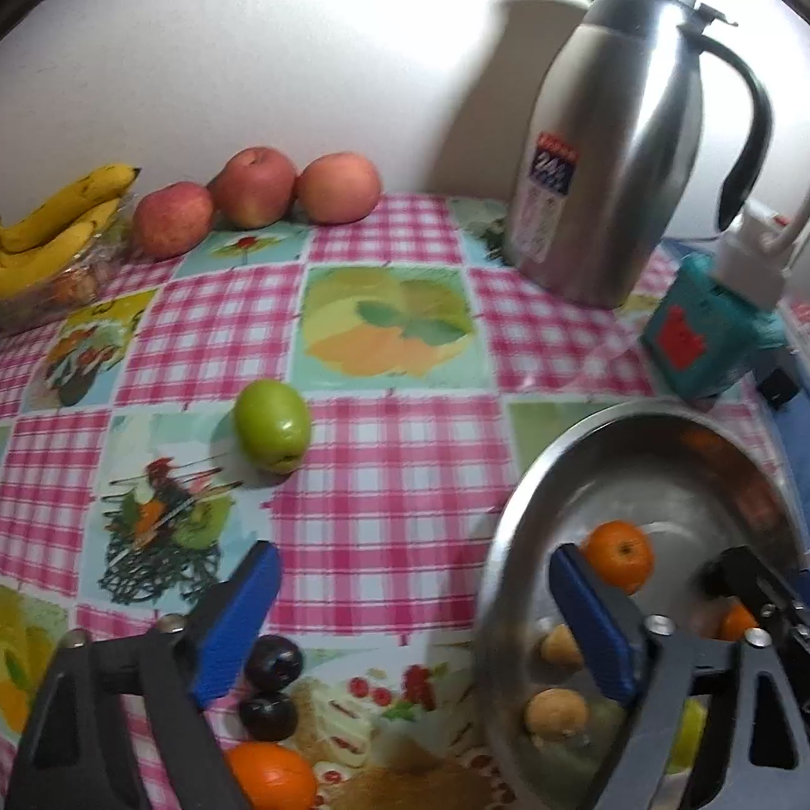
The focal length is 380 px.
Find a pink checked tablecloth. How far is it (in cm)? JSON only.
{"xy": [399, 448], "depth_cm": 19.6}
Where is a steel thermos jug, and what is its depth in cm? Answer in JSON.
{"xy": [611, 155], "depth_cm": 16.4}
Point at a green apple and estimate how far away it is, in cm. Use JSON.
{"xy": [273, 425], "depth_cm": 16.1}
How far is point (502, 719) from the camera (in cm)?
11.3
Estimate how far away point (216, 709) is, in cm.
12.7
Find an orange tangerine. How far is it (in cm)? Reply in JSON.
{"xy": [618, 556], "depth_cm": 14.7}
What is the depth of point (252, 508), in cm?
17.5
